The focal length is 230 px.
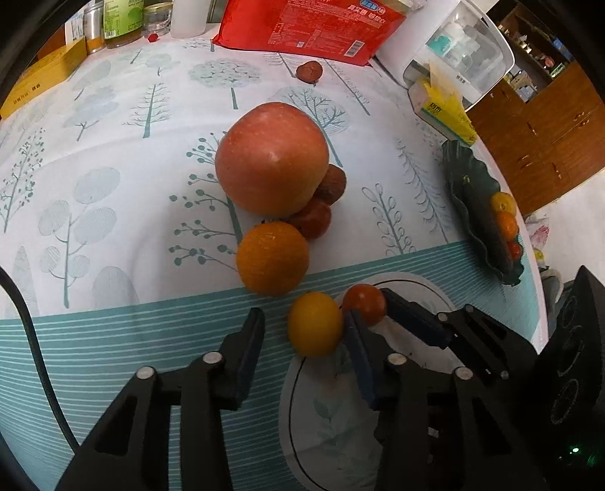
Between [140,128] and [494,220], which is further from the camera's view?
[494,220]

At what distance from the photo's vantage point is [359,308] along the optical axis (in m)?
0.132

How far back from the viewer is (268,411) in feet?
0.374

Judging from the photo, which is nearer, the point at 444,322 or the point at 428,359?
the point at 444,322

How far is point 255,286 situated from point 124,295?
0.269ft

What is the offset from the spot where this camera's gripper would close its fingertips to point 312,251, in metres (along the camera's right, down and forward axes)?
(0.008, -0.038, 0.027)

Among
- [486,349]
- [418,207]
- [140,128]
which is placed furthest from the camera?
[418,207]

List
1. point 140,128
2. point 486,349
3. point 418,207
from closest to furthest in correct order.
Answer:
1. point 486,349
2. point 140,128
3. point 418,207

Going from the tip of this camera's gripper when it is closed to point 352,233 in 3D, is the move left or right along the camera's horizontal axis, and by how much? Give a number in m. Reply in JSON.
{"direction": "right", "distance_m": 0.040}

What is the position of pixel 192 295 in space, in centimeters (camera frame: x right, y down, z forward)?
(-6.2, 2.3, 12.2)

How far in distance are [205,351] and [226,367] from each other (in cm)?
5.0

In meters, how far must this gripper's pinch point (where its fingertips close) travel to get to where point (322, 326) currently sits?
0.022

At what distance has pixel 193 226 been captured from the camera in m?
0.135

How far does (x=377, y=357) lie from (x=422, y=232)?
166mm

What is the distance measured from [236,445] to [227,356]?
0.077 meters

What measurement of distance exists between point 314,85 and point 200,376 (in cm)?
30.9

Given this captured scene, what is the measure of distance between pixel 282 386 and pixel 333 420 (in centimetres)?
4.4

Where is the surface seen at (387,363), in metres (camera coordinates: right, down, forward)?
(0.032, 0.040, 0.076)

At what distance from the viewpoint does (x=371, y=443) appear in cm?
12.4

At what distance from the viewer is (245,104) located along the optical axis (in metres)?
0.185

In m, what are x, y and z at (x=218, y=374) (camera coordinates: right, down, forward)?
(-0.029, 0.042, 0.071)

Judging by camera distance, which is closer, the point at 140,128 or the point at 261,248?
the point at 261,248

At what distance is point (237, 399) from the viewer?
0.064 metres

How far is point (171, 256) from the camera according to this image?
0.408ft

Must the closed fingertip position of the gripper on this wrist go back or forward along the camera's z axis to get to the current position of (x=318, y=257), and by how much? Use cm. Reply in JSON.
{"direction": "forward", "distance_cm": 2.7}

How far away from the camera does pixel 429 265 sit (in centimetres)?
19.5

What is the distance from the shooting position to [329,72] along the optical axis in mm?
266
